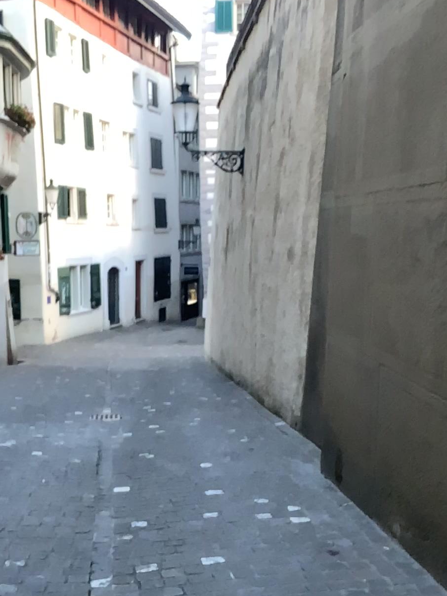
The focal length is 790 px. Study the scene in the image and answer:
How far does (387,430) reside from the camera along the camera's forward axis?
4028 millimetres

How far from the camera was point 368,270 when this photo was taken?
4.35m

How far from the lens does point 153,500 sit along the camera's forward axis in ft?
15.2

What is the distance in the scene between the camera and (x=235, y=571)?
3456 millimetres

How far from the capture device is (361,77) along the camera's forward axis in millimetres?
4546

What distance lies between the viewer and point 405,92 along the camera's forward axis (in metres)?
3.84

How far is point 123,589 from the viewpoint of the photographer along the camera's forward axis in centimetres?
327

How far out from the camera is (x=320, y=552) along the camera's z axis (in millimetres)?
3681

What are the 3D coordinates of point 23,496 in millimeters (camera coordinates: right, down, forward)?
(-1181, 1175, 4623)

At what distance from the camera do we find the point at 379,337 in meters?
4.15
